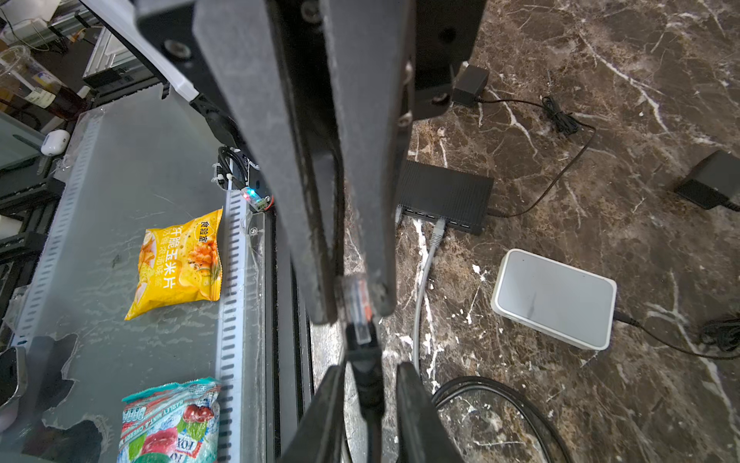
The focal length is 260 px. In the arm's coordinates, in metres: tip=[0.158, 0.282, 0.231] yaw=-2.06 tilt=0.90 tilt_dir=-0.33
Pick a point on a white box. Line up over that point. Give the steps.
White box: pixel (556, 296)
Where the gripper would land: (367, 377)
Error right in the picture ≈ 0.161 m
Error up in the picture ≈ 0.056 m
Picture right, in the arm's axes = (cos(yaw), sin(yaw)) = (cos(-2.06), sin(-2.06)) = (-0.470, -0.883)
Picture up, in the arm's axes = (-sin(yaw), cos(yaw)) = (0.883, -0.470)
Move = error right × picture right + error up × picture up = 0.161 × (-0.470, -0.883) + 0.056 × (0.883, -0.470) = (-0.026, -0.168) m
New position = tip + move = (0.158, 0.282) + (-0.026, -0.168) = (0.132, 0.114) m
Length of the move = √((-0.026)² + (-0.168)²) = 0.170 m
Lined up to begin with (within 0.02 m)? 0.170 ≥ 0.02, so no
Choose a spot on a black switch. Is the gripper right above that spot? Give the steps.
Black switch: pixel (444, 192)
Where the gripper would land: (367, 377)
Error right in the picture ≈ 0.062 m
Error up in the picture ≈ 0.181 m
Picture right, in the arm's axes = (cos(yaw), sin(yaw)) = (cos(-2.06), sin(-2.06)) = (-0.470, -0.883)
Picture up, in the arm's axes = (-sin(yaw), cos(yaw)) = (0.883, -0.470)
Move = error right × picture right + error up × picture up = 0.062 × (-0.470, -0.883) + 0.181 × (0.883, -0.470) = (0.131, -0.140) m
New position = tip + move = (0.158, 0.282) + (0.131, -0.140) = (0.289, 0.142) m
Length of the move = √(0.131² + (-0.140)²) = 0.192 m
Lined up (within 0.02 m)? 0.192 ≥ 0.02, so no
